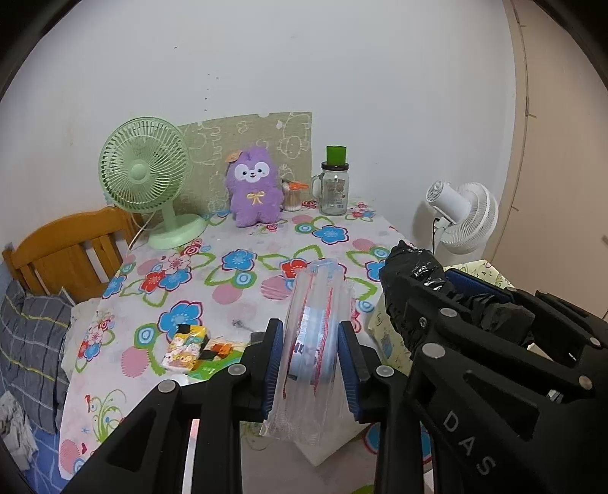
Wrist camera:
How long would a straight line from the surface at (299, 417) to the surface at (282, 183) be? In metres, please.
0.63 m.
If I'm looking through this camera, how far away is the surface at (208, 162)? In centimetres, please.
59 cm.
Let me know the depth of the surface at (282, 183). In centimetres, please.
65 cm.
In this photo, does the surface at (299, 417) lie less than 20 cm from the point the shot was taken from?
Yes.
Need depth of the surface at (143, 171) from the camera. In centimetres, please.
36 cm.
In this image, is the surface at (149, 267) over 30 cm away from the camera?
Yes.
